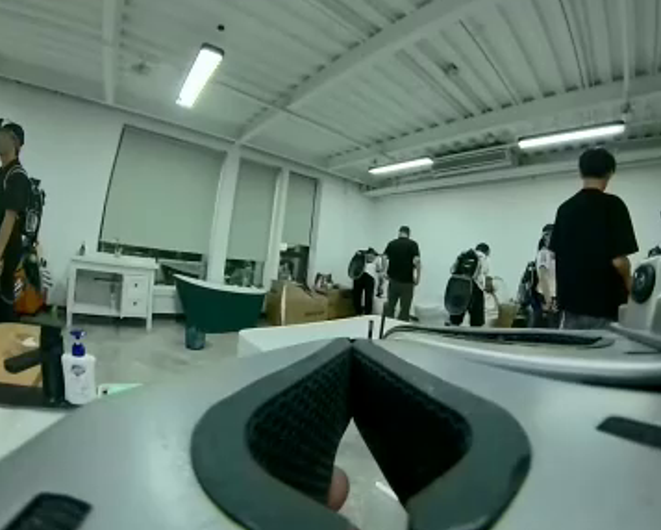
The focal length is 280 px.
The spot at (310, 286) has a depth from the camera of 5.178 metres.
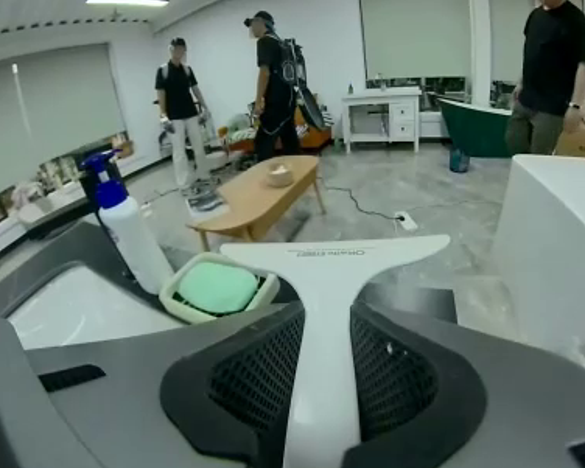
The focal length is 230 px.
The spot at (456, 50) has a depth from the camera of 2.126 metres.
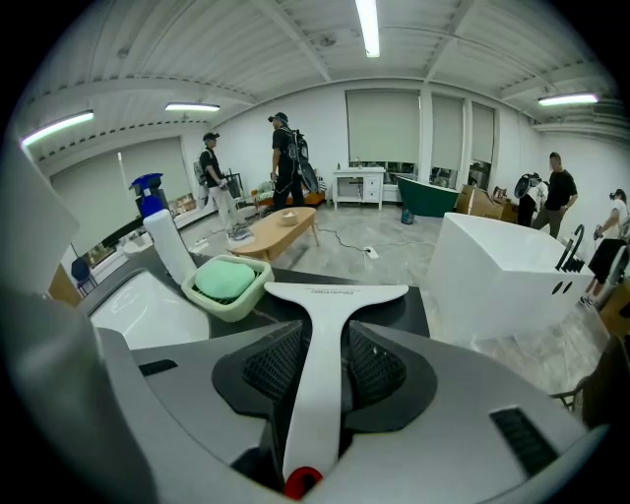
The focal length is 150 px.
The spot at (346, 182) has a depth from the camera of 3.227 metres.
